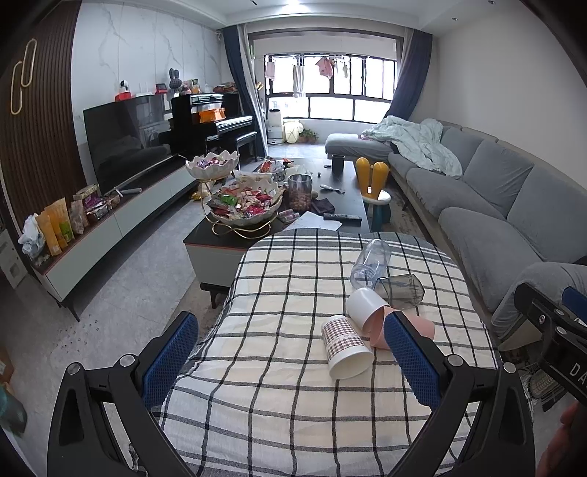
For the point at column 254, row 94 and the point at column 152, row 270, how much farther from the camera is the first in feet? Round it. Return JSON.
Answer: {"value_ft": 5}
How far into the scene is the point at column 462, row 268, counting from the camera in feet? Round it. Return JSON.
Answer: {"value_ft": 3}
How far away does the point at column 351, row 95 sit from the point where this was shot in feet? Round it. Return JSON.
Answer: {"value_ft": 12}
What's the camera's distance to the point at column 318, row 83 in feet? Round it. Return JSON.
Answer: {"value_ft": 12}
Could you estimate how far the point at column 290, row 69 is from the camera in feet? Round it. Return JSON.
Answer: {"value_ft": 11}
